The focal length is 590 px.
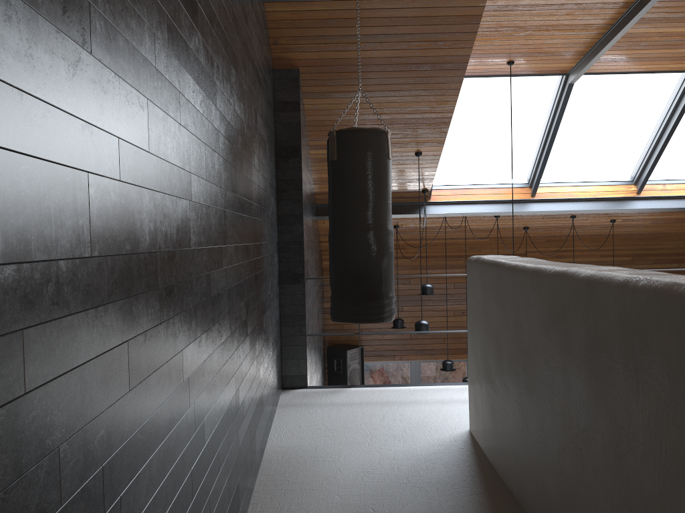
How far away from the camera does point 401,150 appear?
6.13 metres

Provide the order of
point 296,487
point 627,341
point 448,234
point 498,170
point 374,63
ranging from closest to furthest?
point 627,341 → point 296,487 → point 374,63 → point 498,170 → point 448,234

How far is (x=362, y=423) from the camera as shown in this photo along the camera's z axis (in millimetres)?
3947

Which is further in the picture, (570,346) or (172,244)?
(570,346)

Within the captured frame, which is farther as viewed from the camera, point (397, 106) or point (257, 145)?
point (397, 106)

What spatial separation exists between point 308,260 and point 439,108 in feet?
6.05

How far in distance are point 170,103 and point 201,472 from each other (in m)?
1.06

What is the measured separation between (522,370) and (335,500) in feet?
3.50

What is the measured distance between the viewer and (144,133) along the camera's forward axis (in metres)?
1.28

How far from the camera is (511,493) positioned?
282 centimetres

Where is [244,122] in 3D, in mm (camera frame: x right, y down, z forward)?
(-486, -659, 2941)

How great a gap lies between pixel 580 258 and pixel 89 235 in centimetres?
932

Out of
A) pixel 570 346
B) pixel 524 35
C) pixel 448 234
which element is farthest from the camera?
pixel 448 234

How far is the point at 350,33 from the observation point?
4.47 metres

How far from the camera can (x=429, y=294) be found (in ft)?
22.9

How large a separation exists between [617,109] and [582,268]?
5.28 metres

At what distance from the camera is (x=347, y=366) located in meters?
8.86

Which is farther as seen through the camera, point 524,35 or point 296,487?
point 524,35

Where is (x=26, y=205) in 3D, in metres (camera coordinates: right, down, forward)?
(-0.41, -0.06, 0.77)

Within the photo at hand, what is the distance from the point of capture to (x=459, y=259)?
9.28 m

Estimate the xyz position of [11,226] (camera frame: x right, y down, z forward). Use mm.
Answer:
(-406, -35, 729)

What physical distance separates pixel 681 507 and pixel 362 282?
8.35 feet

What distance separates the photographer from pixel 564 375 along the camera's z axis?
6.81ft
